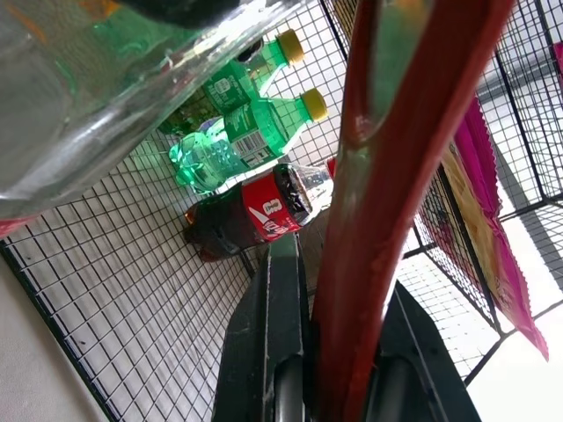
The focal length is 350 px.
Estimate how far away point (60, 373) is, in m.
0.159
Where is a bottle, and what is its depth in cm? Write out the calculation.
Position in the image: (259, 132)
Endpoints: (177, 173), (322, 100)
Apparent size = √((322 - 177)² + (173 - 100)²) = 162 px
True size ≈ 15.2 cm
Depth = focal length · true size / apparent size = 350 · 15.2 / 162 = 32.8 cm
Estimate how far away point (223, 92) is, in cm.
31.3
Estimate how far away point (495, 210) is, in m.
0.169
